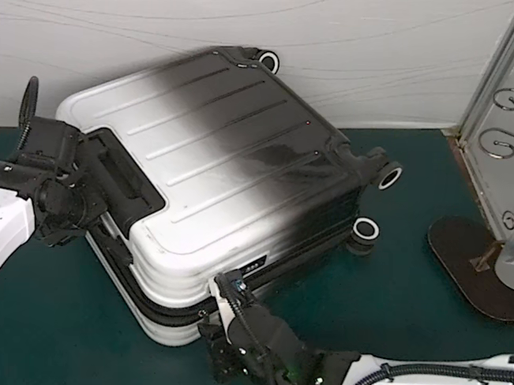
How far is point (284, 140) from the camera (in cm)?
91.5
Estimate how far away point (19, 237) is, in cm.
59.9
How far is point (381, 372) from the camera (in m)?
0.58
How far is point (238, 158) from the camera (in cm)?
88.7
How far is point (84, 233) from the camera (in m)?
0.80
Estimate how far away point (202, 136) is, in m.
0.91
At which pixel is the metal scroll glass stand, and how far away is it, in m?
(459, 248), 1.067 m
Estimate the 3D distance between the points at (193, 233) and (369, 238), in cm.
39.0
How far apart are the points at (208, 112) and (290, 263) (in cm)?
27.7
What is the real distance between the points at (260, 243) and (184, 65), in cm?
38.6
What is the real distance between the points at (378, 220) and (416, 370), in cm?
51.0
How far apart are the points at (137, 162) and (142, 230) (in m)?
0.12
